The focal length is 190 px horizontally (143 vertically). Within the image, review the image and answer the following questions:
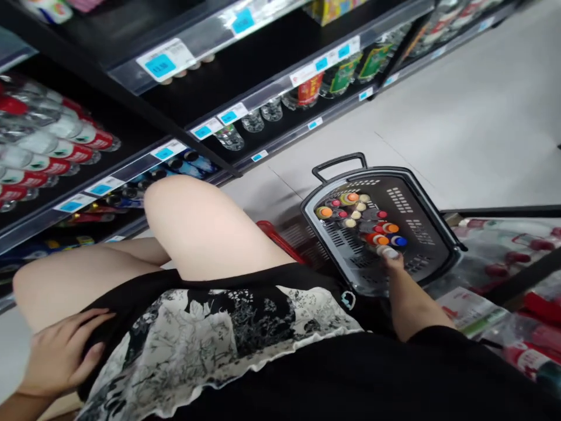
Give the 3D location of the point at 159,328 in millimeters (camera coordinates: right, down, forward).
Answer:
(-171, 223, 283)

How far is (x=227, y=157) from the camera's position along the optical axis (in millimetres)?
835

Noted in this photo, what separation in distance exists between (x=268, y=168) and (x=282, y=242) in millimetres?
491

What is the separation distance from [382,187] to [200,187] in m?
0.612

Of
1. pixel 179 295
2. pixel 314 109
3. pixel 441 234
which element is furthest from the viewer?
pixel 314 109

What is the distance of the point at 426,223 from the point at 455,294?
0.272 m

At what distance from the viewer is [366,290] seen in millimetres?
544

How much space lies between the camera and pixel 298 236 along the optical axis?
917mm

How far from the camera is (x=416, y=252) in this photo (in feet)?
2.190

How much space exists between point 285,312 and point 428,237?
0.609 meters

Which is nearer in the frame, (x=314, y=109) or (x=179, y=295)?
(x=179, y=295)

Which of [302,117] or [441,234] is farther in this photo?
[302,117]

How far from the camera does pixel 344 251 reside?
0.876 m

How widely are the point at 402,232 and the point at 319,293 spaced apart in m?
0.564

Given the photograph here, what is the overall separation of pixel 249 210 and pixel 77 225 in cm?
69.0

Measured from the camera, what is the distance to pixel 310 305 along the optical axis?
31.7cm

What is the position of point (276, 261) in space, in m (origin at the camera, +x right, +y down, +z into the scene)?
(-0.006, 0.126, 0.349)

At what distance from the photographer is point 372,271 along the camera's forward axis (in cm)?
68.3

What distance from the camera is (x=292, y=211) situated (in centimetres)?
91.2

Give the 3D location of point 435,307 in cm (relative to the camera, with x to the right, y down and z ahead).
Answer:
(29.3, 24.4, 33.2)

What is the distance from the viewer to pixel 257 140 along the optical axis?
2.738 ft

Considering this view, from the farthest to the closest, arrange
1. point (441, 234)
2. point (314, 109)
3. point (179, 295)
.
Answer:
point (314, 109)
point (441, 234)
point (179, 295)
